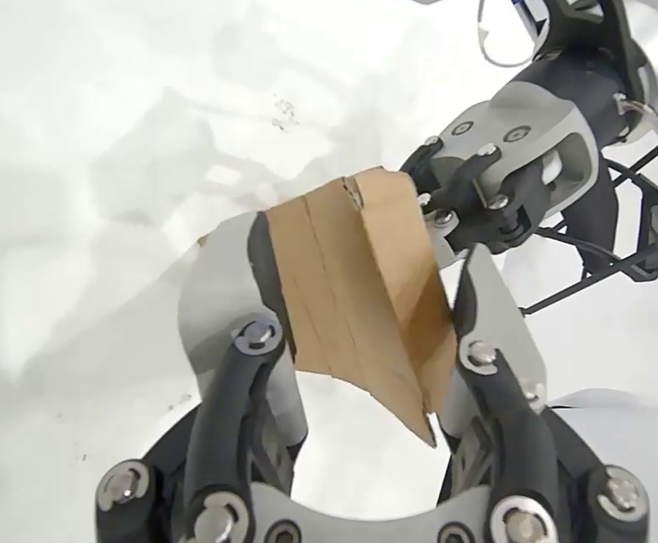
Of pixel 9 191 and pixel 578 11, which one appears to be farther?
pixel 9 191

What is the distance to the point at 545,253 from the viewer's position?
196.0 cm

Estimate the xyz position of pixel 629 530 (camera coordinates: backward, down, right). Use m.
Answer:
(-0.063, 0.044, 0.050)

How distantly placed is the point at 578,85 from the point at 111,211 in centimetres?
23.1

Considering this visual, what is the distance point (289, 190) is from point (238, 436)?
0.724 feet

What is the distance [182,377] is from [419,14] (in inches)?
15.08

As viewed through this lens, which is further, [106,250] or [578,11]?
[106,250]

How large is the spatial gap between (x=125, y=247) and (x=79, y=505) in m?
0.122

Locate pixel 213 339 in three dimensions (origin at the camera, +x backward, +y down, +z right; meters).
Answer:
(-0.089, 0.014, -0.024)

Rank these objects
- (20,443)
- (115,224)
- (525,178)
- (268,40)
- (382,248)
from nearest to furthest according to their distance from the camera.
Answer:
(382,248), (525,178), (20,443), (115,224), (268,40)

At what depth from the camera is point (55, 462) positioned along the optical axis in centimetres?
19.0

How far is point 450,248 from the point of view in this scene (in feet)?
0.586

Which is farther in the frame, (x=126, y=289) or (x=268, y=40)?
(x=268, y=40)

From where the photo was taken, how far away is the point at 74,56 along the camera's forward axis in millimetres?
205

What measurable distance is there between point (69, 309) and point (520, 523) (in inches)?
8.11

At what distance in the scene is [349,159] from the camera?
12.30 inches

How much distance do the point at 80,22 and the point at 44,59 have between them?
0.093ft

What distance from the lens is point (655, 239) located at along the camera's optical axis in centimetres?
106.1

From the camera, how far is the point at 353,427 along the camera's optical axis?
29.6 cm

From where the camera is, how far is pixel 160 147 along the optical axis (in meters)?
0.228

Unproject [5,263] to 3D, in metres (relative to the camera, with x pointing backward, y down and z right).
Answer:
(-0.185, -0.003, -0.141)

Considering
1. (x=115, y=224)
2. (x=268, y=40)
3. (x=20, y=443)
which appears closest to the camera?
(x=20, y=443)

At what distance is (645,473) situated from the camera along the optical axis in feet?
1.068
